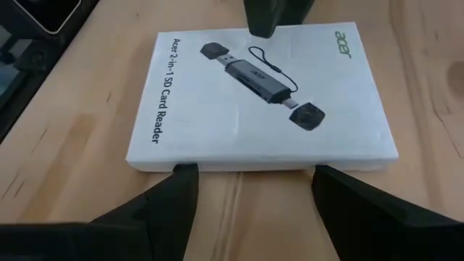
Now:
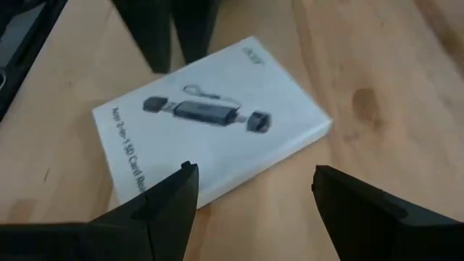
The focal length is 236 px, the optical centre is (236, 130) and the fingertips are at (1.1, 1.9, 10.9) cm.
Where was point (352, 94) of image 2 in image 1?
[448, 66]
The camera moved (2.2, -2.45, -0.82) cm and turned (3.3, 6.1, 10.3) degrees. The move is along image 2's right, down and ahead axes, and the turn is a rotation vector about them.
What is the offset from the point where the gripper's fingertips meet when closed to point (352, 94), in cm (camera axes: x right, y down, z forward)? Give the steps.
Same point in image 1: (448, 66)
Lens distortion: small
With the camera's turn undone = (448, 66) rotated by (-3.3, -6.1, -10.3) degrees = (392, 54)
Parallax in x = 392 - 352 = 40 px
Pixels from centre = 392 - 236 = 156 px
Depth = (focal length * move right - pixels from centre * move ahead) / parallax = (236 * 2.2 - 156 * (-0.82)) / 40 = (519.2 - (-127.92)) / 40 = 647.12 / 40 = 16.2 cm
Right of the camera = (x - centre x) * depth / focal length = (352 - 236) * 16.2 / 236 = 8.0 cm
Down from the camera = (y - centre y) * depth / focal length = (94 - 130) * 16.2 / 236 = -2.5 cm
From the fingertips = (right, down, depth) - fingertips = (8.0, -2.5, 16.2) - (1.1, 1.9, 10.9) = (6.9, -4.4, 5.3) cm
If I closed now, would that point be between the fingertips? no
